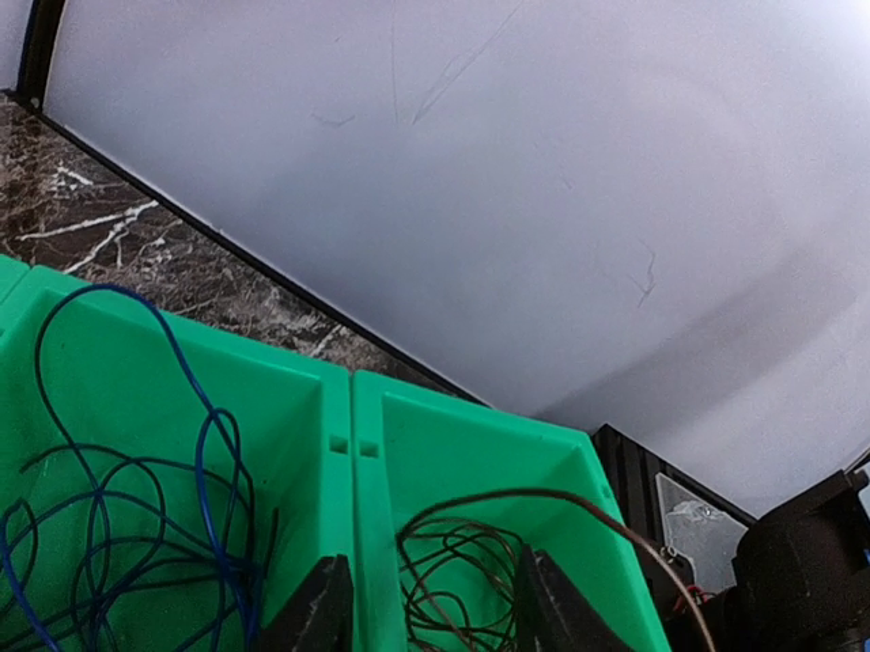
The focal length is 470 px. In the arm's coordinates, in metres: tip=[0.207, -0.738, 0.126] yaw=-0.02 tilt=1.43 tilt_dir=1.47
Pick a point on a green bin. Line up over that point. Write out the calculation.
Green bin: pixel (427, 447)
Where the gripper would land: (392, 606)
Offset right in the image ≈ 0.018 m
Offset up in the image ≈ 0.075 m
Image right, in the arm's axes = (cos(yaw), sin(yaw)) = (cos(-0.02), sin(-0.02)) = (1.000, -0.020)
Image up, in the arm's axes = (-sin(yaw), cos(yaw)) = (0.020, 1.000)
Move = offset right × image right + offset up × image up = 0.018 × (1.000, -0.020) + 0.075 × (0.020, 1.000) = (0.019, 0.075) m
New position = tip + move = (0.207, -0.738) + (0.019, 0.075) = (0.226, -0.663) m
Distance to move = √(0.019² + 0.075²) = 0.077 m
Lined up before the move (within 0.02 m)? 0.077 ≥ 0.02, so no
